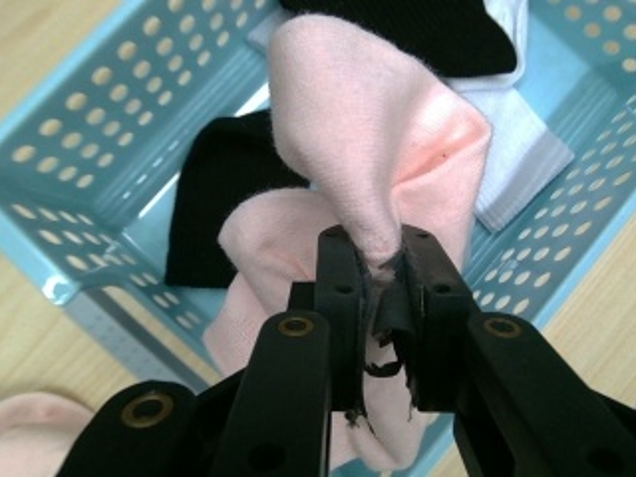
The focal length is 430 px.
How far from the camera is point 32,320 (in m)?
0.24

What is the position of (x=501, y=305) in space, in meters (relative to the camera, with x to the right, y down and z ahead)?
(0.086, 0.031, 0.198)

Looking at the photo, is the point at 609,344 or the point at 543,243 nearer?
the point at 543,243

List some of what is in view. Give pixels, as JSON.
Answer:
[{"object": "pink sock", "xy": [382, 150]}]

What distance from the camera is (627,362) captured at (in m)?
0.25

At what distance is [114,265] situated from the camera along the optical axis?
8.07 inches

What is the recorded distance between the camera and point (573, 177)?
0.759ft

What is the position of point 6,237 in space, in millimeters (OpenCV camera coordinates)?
(-116, 0, 165)

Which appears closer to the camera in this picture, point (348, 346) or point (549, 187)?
point (348, 346)

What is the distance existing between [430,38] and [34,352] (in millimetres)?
276

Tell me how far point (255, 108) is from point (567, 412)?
235mm

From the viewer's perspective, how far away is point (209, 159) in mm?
243

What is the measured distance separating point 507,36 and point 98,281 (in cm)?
23.6

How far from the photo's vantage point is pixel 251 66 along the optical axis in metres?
0.25

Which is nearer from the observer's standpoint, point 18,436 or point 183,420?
point 183,420

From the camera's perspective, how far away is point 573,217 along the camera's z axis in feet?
0.66

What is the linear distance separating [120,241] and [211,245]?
49mm

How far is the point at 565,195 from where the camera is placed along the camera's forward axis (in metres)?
0.22
